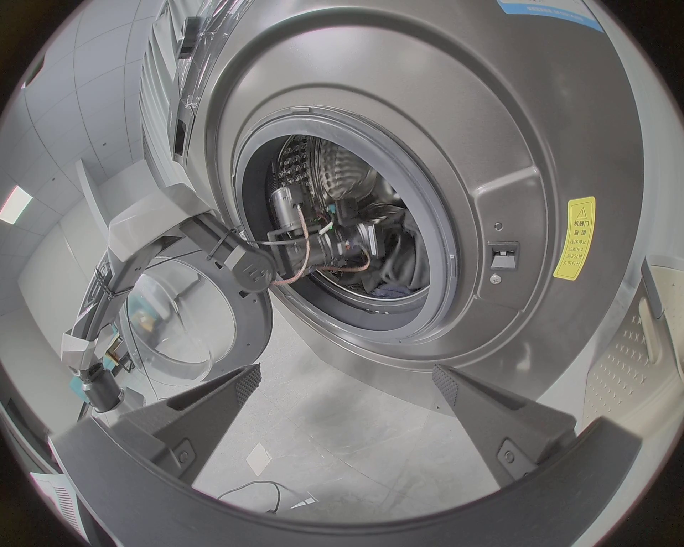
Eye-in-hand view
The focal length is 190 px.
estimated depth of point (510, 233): 9.1 centimeters
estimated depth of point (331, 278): 40.2 centimeters
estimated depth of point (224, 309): 35.9 centimeters
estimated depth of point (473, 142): 7.5 centimeters
